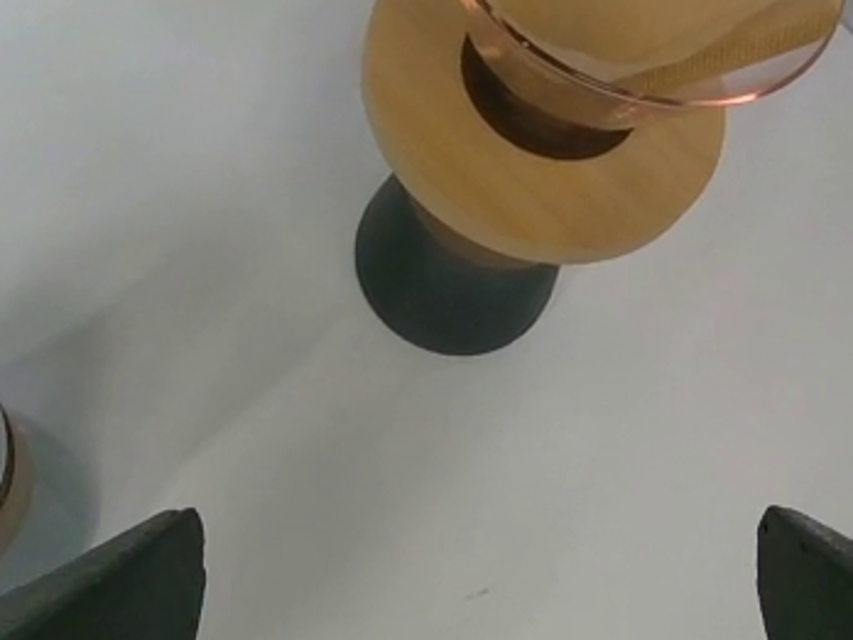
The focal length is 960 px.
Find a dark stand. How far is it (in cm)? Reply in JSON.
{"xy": [459, 300], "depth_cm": 38.7}
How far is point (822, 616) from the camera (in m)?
0.121
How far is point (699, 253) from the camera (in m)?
0.470
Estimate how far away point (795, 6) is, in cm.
24.4
